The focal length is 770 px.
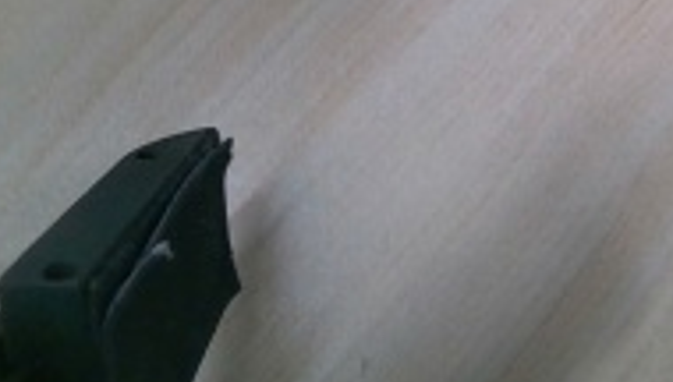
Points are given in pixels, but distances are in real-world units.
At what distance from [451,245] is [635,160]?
0.033 m

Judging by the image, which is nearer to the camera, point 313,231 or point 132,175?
point 132,175

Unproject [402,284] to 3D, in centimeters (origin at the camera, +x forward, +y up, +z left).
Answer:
(11.8, -1.4, -1.0)

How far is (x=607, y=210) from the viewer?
119 millimetres

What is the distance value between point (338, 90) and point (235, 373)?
0.046m

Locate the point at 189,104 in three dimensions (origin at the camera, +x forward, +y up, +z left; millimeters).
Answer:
(125, 14, 23)

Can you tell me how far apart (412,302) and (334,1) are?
51mm

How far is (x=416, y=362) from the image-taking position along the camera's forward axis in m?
0.116

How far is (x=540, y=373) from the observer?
4.52 inches

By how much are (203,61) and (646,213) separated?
0.247 ft

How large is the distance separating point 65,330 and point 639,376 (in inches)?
3.31

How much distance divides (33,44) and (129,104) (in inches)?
0.75

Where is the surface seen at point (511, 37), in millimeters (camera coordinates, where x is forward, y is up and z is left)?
(125, 26, -30)

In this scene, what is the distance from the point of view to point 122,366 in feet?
0.236

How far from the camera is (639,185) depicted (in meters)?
0.120

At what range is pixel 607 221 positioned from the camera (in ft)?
0.390

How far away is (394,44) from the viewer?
0.413 ft

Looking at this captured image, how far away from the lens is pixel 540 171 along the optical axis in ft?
0.397

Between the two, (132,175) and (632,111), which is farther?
(632,111)

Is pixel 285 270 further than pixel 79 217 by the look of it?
Yes

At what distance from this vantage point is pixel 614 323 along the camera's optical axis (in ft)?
0.380
